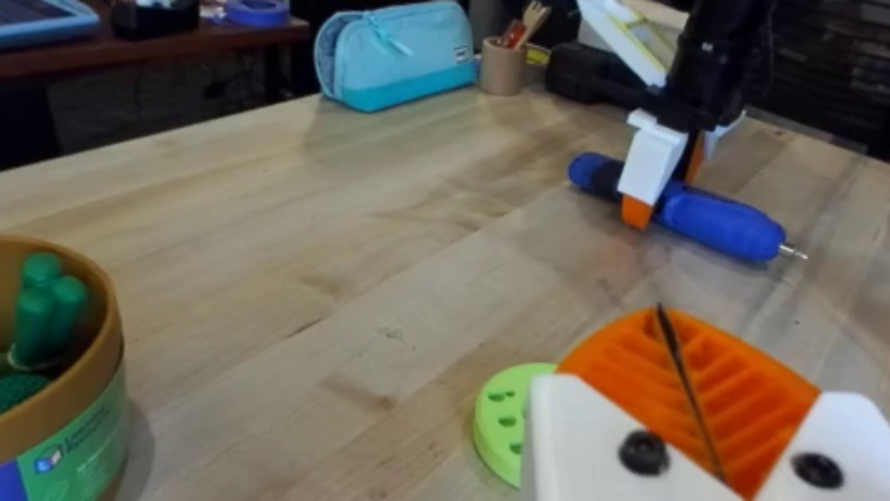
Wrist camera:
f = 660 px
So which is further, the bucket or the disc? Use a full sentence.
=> Between the bucket and the disc, the object deeper in the scene is the disc.
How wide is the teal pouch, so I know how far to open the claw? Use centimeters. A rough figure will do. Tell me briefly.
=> The teal pouch measures 10 cm across.
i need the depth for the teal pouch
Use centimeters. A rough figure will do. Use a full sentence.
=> The teal pouch lies at roughly 72 cm from the camera.
